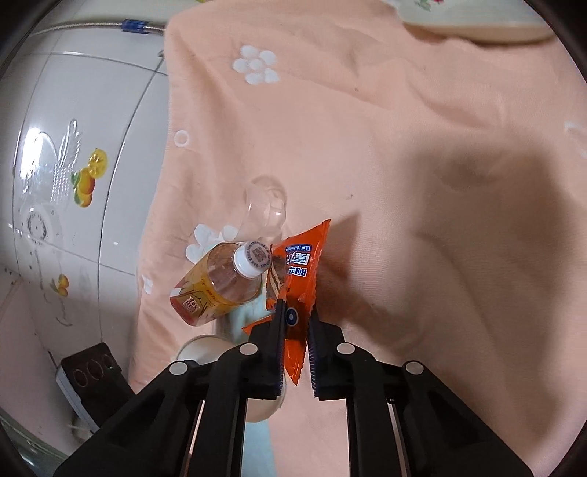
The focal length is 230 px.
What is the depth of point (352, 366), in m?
0.069
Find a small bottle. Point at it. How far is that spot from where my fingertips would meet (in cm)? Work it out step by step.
Where the fingertips would meet: at (294, 312), depth ~ 12.9 cm
Small bottle: at (227, 279), depth ~ 19.5 cm
Ahead = object depth - fingertip depth = 19.5 - 12.9 = 6.6 cm
Right of the fingertips ~ -5.9 cm
Down from the fingertips ~ -1.0 cm
Total distance = sqrt(ahead**2 + right**2 + down**2) = sqrt(6.6**2 + (-5.9)**2 + (-1.0)**2) = 8.9 cm
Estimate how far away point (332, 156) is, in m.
0.171
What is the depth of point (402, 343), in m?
0.094
